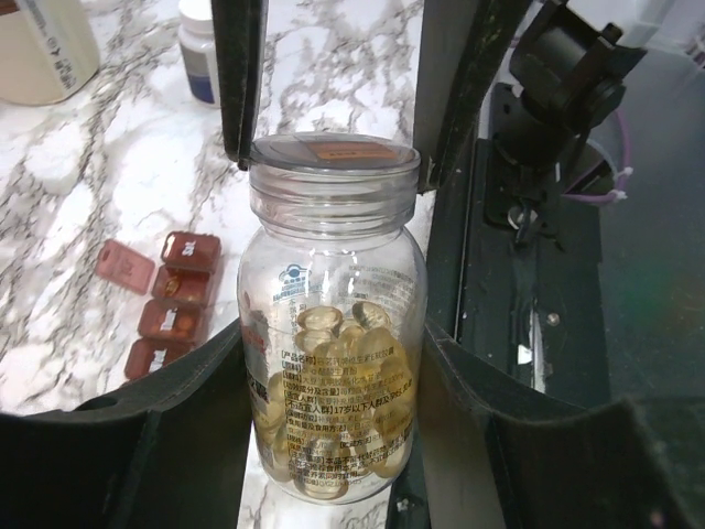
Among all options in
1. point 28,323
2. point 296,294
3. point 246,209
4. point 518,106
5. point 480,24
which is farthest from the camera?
point 518,106

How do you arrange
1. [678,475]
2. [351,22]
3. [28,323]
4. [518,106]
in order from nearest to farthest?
1. [678,475]
2. [28,323]
3. [518,106]
4. [351,22]

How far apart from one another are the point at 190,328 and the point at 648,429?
29.5 cm

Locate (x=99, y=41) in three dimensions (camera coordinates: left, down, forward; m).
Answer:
(0.266, -0.237, 0.443)

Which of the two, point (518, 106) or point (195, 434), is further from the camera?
point (518, 106)

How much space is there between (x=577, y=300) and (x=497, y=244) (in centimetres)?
8.3

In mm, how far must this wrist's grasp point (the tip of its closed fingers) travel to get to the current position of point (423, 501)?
200

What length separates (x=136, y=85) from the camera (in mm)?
421

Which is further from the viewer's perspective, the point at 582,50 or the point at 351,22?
the point at 351,22

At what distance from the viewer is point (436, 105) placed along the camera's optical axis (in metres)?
0.090

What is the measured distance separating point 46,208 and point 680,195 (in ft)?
1.978

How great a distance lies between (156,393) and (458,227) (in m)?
0.350

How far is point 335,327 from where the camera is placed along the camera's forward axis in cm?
9.8

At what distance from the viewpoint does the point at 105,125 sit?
0.392m

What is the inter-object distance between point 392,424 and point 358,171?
6.8 centimetres

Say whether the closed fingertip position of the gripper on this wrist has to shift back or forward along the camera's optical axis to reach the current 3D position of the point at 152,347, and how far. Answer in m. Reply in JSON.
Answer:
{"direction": "forward", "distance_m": 0.132}

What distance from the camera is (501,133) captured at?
0.429 meters

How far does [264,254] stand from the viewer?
0.329ft

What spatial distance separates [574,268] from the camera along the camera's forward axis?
0.387 metres

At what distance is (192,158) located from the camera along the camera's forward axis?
388mm

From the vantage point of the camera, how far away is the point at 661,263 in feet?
1.324

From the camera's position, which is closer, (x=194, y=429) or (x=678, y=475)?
(x=678, y=475)

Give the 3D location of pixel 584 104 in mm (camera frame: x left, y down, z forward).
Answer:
(-176, -127, 328)

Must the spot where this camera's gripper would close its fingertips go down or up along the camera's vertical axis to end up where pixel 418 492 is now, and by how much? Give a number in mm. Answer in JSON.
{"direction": "down", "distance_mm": 130}

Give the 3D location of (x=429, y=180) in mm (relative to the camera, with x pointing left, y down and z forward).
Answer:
(-17, -20, 98)

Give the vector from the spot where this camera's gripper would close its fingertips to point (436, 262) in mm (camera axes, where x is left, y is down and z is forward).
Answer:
(-77, -25, 226)
